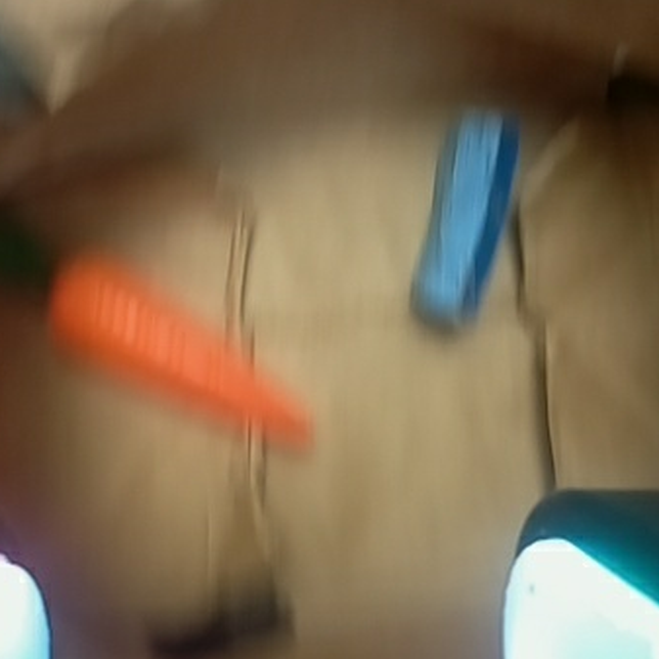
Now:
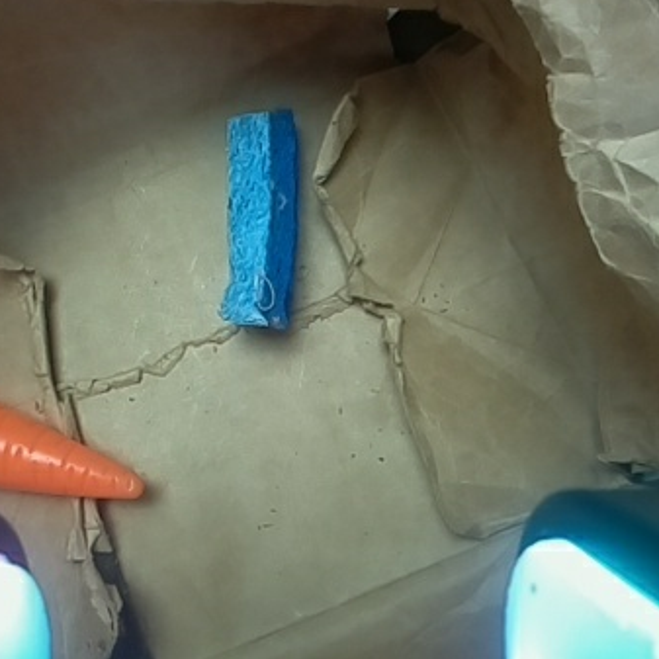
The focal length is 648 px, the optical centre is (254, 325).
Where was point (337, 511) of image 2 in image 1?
[457, 486]
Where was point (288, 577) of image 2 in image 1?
[402, 531]
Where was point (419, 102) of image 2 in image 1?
[619, 152]
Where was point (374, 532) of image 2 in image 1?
[484, 512]
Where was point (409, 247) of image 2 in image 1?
[576, 276]
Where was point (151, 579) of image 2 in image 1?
[282, 504]
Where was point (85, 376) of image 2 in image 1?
[263, 311]
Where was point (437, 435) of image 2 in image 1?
[561, 443]
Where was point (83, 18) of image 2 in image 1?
out of view
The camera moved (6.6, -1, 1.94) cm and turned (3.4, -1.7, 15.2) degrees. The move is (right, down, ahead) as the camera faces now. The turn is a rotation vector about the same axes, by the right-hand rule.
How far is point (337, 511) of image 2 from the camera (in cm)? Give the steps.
In image 1: (457, 486)
Lens distortion: small
With the camera's turn undone = (457, 486) rotated by (-3.4, 1.7, -15.2) degrees = (522, 466)
Shift in x = 522 − 337 = 185 px
Pixels from centre = 522 − 254 = 268 px
Depth = (focal length × move right − pixels from centre × move ahead) ÷ shift = (648 × 6.6 − 268 × 1.94) ÷ 185 = (4276.8 − 519.92) ÷ 185 = 3756.88 ÷ 185 = 20.3 cm
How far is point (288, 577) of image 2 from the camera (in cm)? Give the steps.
In image 1: (402, 531)
Lens distortion: small
With the camera's turn undone = (402, 531) rotated by (-3.4, 1.7, -15.2) degrees = (481, 525)
Shift in x = 481 − 288 = 193 px
Pixels from centre = 481 − 254 = 227 px
Depth = (focal length × move right − pixels from centre × move ahead) ÷ shift = (648 × 6.6 − 227 × 1.94) ÷ 193 = (4276.8 − 440.38) ÷ 193 = 3836.42 ÷ 193 = 19.9 cm
